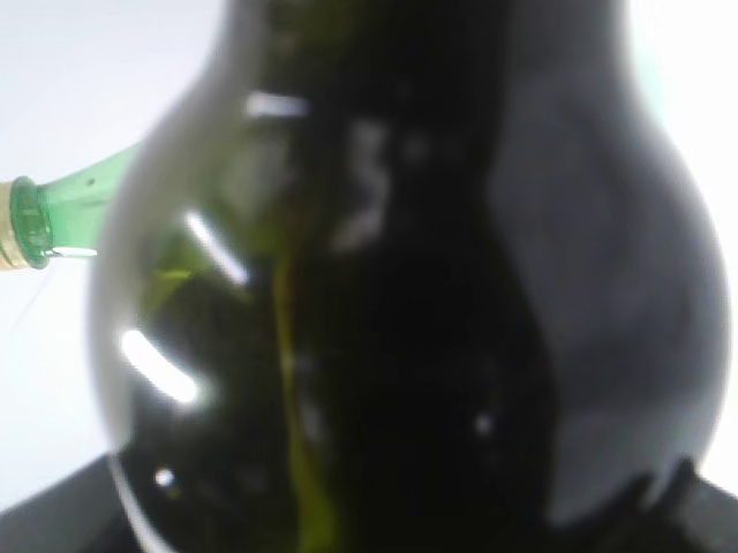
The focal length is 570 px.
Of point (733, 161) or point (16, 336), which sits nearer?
point (733, 161)

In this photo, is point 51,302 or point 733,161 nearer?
point 733,161

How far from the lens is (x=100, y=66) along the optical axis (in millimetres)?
312

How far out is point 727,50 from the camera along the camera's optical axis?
18.8 centimetres

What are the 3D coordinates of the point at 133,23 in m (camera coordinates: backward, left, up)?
(-0.308, 0.127, 0.126)

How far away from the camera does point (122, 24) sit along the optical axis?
308mm

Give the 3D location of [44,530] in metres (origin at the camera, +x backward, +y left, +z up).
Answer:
(-0.065, 0.037, -0.031)

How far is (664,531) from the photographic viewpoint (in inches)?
2.52

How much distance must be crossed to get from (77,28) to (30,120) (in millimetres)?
57

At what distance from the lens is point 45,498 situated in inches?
2.88

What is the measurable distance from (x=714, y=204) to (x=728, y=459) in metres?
0.10

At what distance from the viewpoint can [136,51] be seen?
1.021 ft

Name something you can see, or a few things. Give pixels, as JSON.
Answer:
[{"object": "dark bottle", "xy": [392, 298]}]

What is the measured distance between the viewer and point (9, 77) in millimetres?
310

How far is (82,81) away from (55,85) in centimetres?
1.5

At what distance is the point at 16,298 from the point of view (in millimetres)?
320
